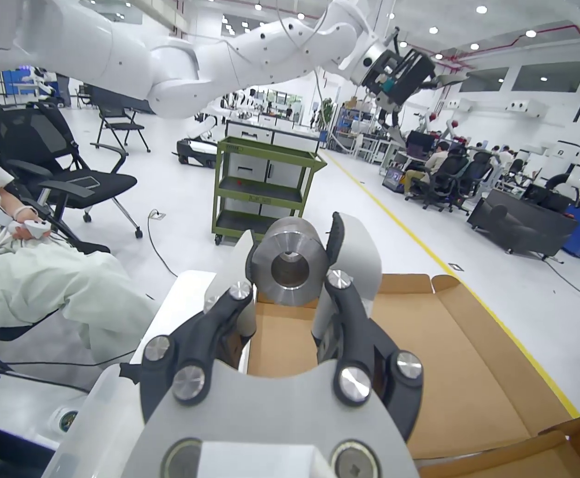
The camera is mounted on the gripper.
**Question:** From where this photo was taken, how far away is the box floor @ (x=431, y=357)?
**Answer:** 1.3 ft

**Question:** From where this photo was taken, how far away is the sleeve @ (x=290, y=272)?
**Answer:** 0.4 ft

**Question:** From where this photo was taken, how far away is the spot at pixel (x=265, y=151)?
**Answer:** 4.5 ft

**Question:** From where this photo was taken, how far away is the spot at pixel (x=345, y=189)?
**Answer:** 11.2 ft

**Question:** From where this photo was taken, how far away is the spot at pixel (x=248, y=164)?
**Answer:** 5.3 ft

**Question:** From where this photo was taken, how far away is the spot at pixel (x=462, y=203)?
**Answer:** 11.6 ft

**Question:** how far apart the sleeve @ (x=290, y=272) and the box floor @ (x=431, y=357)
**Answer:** 1.4 ft

